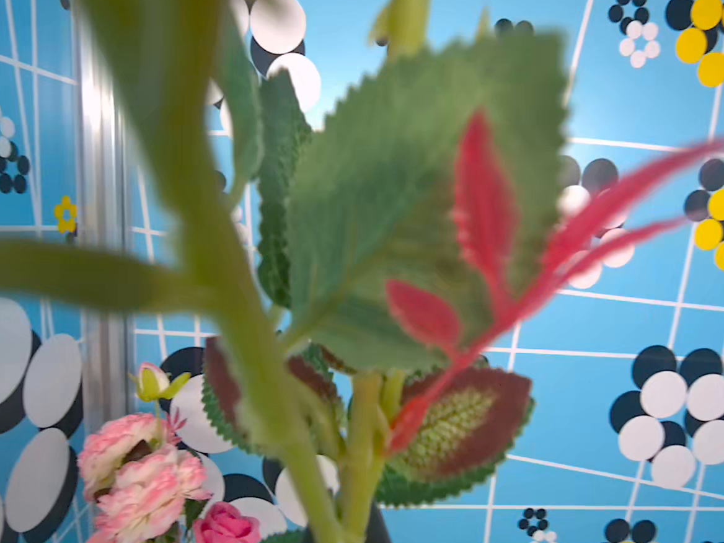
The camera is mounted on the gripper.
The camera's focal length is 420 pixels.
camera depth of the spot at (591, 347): 50.9cm.
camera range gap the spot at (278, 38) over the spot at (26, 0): 13.0cm.
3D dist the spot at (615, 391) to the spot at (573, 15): 40.2cm.
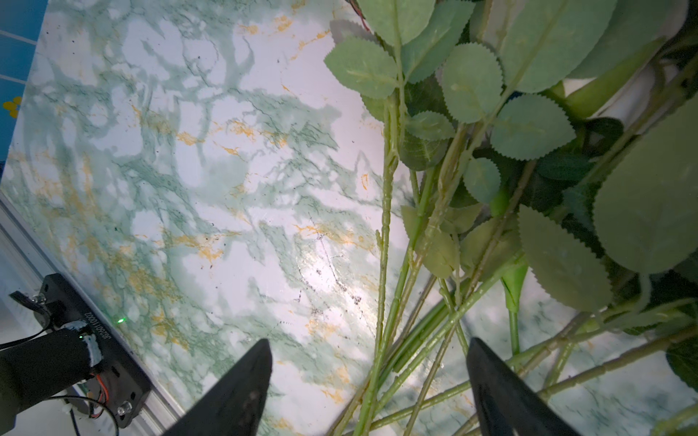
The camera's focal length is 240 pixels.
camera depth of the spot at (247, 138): 22.4cm.
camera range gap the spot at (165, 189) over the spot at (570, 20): 15.2cm.
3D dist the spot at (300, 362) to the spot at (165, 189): 21.3cm.
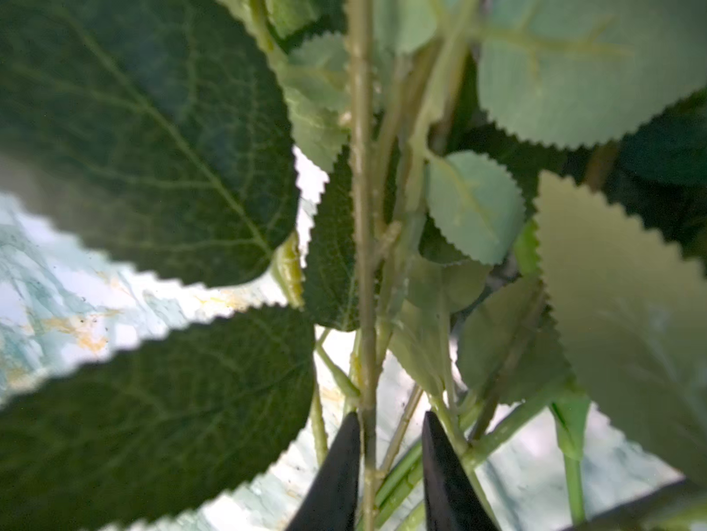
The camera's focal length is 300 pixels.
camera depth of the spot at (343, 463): 7.4cm.
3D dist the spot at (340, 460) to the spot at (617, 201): 9.3cm.
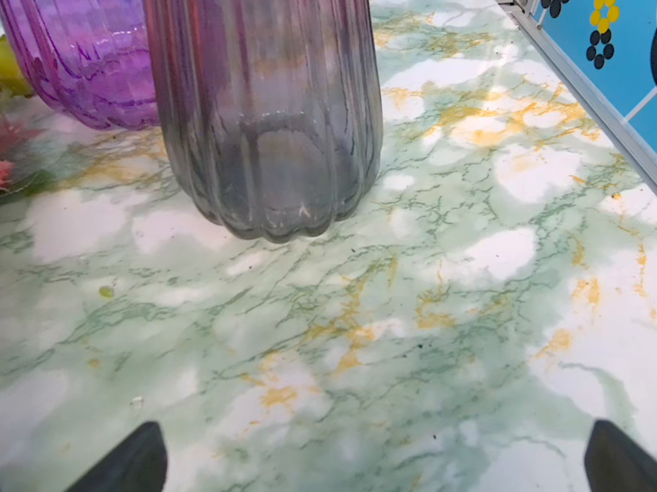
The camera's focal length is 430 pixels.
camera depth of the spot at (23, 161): 24.5cm.
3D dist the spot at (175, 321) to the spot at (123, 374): 2.6cm.
